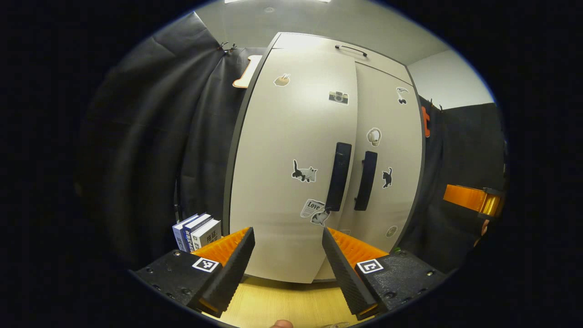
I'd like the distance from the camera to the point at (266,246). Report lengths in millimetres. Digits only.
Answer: 303
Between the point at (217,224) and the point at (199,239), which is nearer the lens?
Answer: point at (199,239)
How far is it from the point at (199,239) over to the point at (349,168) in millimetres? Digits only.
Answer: 471
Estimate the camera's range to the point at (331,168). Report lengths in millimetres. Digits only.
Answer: 297
